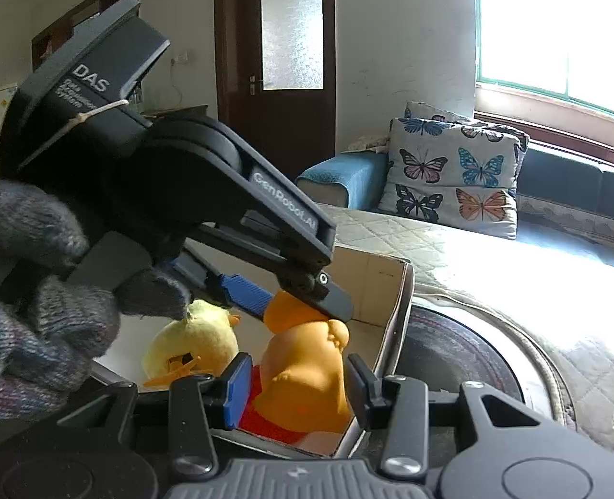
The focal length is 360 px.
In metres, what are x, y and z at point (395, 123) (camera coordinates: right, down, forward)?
(0.409, -0.588, 1.546)

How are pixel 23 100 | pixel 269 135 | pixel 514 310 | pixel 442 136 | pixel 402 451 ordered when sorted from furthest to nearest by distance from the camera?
pixel 269 135
pixel 442 136
pixel 514 310
pixel 23 100
pixel 402 451

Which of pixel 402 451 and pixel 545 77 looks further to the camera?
pixel 545 77

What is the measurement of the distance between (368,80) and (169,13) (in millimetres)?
1584

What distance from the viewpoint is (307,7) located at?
197.8 centimetres

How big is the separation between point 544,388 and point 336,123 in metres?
1.941

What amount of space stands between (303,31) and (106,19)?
240.6 centimetres

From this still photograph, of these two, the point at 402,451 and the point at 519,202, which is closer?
the point at 402,451

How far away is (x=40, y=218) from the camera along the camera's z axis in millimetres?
92

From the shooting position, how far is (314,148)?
2261mm

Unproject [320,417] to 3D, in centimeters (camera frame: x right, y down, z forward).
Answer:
(0.6, 7.2, 14.1)

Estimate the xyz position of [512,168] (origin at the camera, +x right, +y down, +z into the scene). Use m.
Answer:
(0.886, -0.362, 1.331)

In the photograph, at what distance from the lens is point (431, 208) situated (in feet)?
4.697

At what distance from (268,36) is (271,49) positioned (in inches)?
4.10

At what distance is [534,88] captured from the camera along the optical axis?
190.1 cm

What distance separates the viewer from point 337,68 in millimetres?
1838

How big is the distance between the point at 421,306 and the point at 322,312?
0.188 metres

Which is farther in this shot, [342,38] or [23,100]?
[342,38]

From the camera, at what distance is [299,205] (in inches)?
5.53

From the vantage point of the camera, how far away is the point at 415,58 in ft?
5.378

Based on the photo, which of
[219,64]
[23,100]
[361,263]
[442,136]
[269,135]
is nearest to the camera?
[23,100]

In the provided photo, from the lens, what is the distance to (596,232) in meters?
1.321

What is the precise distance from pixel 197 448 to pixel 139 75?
13.7 centimetres
